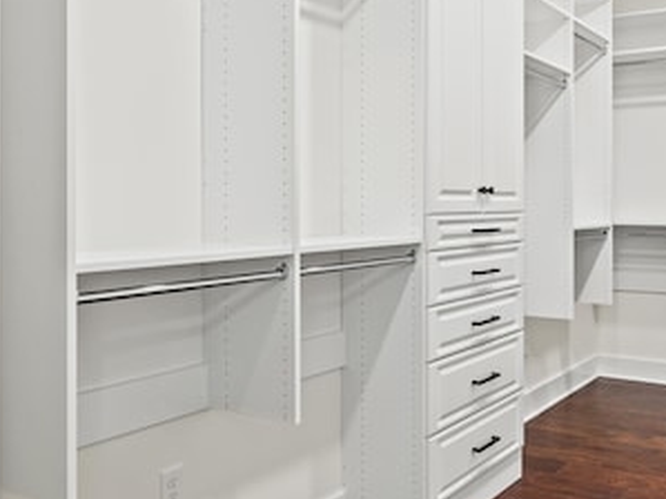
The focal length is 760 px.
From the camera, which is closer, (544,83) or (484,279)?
(484,279)

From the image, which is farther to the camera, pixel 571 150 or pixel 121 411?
pixel 571 150

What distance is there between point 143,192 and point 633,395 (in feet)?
11.7

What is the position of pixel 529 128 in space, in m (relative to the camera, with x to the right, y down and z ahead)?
(1.06, -0.66, 3.97)

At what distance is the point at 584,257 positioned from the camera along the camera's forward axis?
4525 millimetres

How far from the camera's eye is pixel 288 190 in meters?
2.10

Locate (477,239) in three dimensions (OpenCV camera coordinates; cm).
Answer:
(57, -4, 292)

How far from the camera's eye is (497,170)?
3.03 m

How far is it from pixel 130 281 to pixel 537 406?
3086 millimetres

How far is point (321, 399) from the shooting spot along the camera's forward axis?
284 cm

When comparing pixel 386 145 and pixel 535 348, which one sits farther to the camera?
pixel 535 348

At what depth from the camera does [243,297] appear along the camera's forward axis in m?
2.23

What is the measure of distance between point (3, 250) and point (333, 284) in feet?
4.20

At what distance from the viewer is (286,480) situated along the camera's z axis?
105 inches

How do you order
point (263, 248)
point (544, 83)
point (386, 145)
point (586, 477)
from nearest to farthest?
point (263, 248), point (386, 145), point (586, 477), point (544, 83)

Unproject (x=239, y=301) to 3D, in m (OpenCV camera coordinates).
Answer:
(-0.25, 0.14, 2.24)

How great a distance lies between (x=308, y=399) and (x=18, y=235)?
4.40ft

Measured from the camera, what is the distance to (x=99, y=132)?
2.09 meters

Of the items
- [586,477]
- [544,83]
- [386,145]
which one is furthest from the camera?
[544,83]

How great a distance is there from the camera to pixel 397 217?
2688 mm

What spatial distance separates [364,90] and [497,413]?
4.67 ft

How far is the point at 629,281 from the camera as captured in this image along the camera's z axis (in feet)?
16.4

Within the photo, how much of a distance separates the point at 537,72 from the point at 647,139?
1537 millimetres
